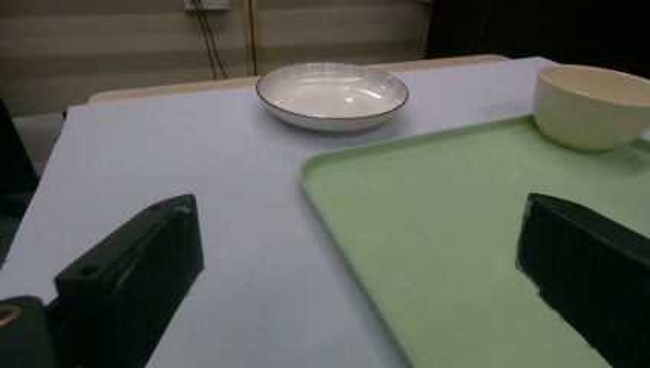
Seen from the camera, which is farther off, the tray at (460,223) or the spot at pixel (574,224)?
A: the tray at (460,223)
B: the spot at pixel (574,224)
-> A
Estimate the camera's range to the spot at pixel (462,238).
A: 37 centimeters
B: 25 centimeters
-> B
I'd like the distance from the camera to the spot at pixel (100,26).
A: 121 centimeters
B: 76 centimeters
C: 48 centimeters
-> A
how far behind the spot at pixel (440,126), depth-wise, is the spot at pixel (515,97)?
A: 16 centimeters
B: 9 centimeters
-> B
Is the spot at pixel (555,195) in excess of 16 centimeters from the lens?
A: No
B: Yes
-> B
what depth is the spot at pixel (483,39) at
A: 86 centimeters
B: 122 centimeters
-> B
